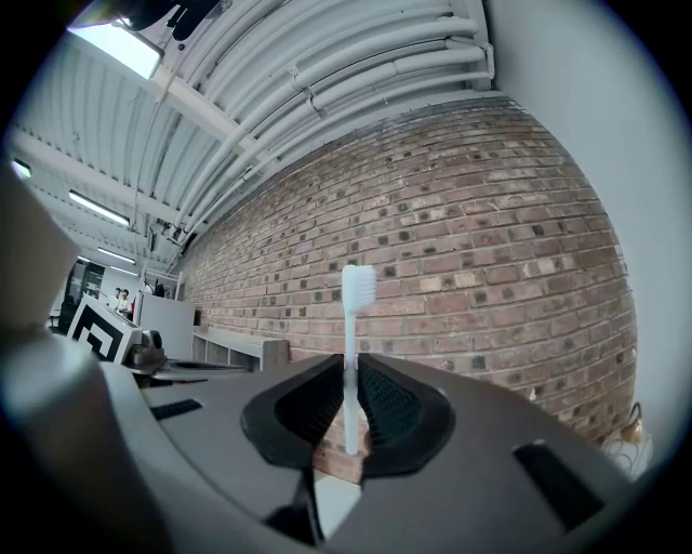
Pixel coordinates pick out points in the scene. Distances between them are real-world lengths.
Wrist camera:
Prompt: Quick check: how far is point 325,325 from point 233,171?
Response: It comes to 140 cm.

Prompt: checking depth order, point 325,325 or point 291,206 nearer the camera?
Response: Going with point 325,325.

Prompt: Depth of point 261,238 from the viewer?
Response: 96 cm.

Prompt: Depth to point 295,381, please.
Response: About 7 cm.

Prompt: Next: point 233,171 or point 406,231, which is closer to the camera?
Response: The nearer one is point 406,231.

Prompt: How far back from the lens is point 422,273?
Response: Point 422,273 sits about 48 cm away.

